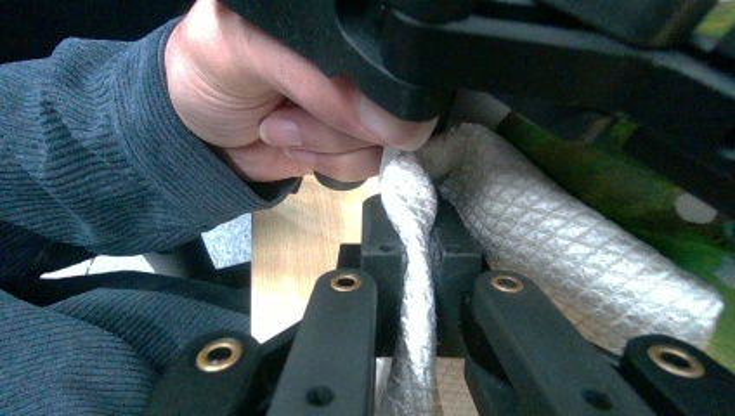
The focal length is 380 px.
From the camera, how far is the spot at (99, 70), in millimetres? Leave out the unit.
151
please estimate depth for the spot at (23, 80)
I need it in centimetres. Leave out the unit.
16.6
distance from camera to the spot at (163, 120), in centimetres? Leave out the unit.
13.6
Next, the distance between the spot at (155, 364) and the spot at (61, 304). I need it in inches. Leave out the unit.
2.5
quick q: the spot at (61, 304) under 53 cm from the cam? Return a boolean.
True
